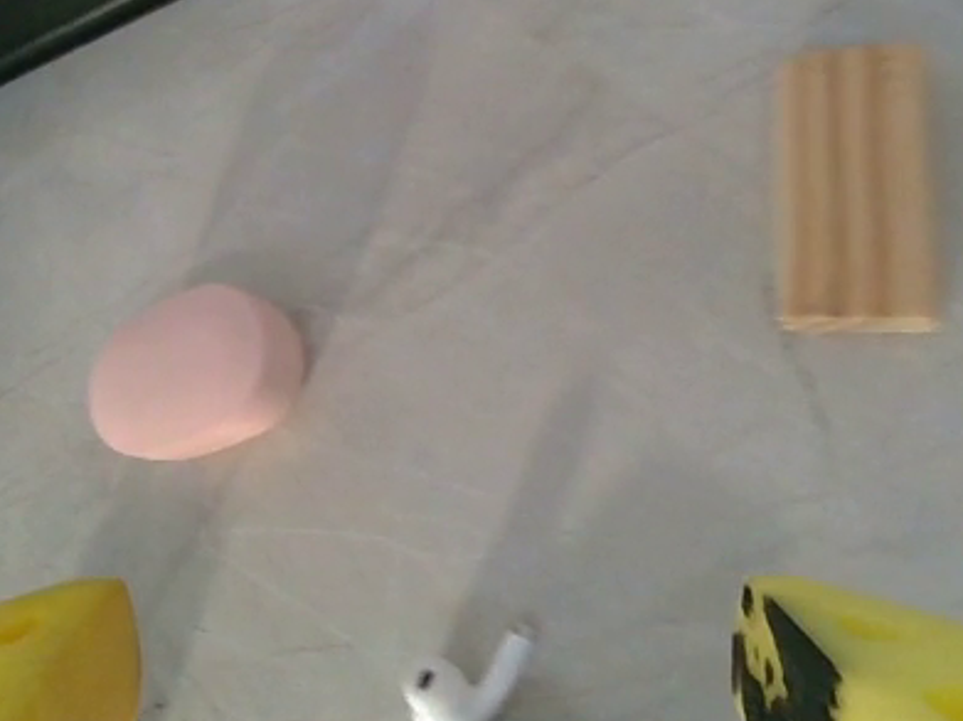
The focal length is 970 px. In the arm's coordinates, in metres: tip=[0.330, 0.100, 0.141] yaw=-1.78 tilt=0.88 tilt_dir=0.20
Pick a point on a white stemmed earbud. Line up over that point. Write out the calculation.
White stemmed earbud: at (447, 705)
Going straight down, the gripper lands at: (701, 603)
Error right in the picture: about -0.053 m
Error up in the picture: about -0.020 m
Picture right, in the arm's axes = (cos(yaw), sin(yaw)) = (cos(-1.78), sin(-1.78)) = (-0.208, -0.978)
Picture up, in the arm's axes = (-sin(yaw), cos(yaw)) = (0.978, -0.208)
Move = error right * picture right + error up * picture up = -0.053 * (-0.208, -0.978) + (-0.020) * (0.978, -0.208) = (-0.009, 0.056) m
Target = tip + move = (0.330, 0.100) + (-0.009, 0.056) = (0.321, 0.156) m
Length of the move = sqrt((-0.009)^2 + 0.056^2) = 0.057 m
Lined up already (within 0.02 m)? 0.057 >= 0.02, so no
